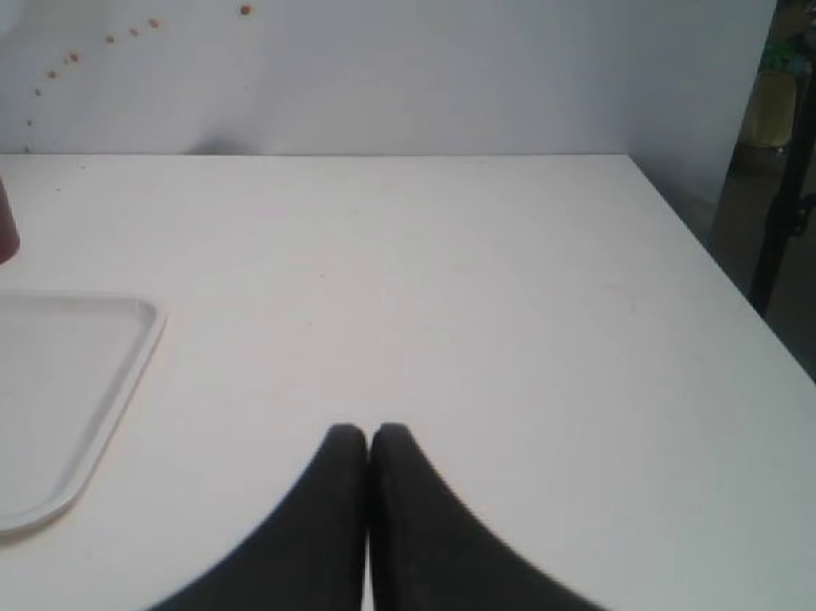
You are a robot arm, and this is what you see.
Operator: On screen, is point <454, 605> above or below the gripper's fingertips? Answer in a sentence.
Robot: In the camera image, point <454, 605> is below the gripper's fingertips.
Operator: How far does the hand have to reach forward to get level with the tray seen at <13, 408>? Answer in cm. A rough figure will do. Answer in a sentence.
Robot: The remaining forward travel before the fingers are even with the tray seen at <13, 408> is 25 centimetres.
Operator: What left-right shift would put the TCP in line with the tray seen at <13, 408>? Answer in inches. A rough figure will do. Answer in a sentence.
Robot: The lateral move that lines the hand up with the tray seen at <13, 408> is 7 inches left.
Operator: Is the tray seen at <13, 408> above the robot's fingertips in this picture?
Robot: Yes.
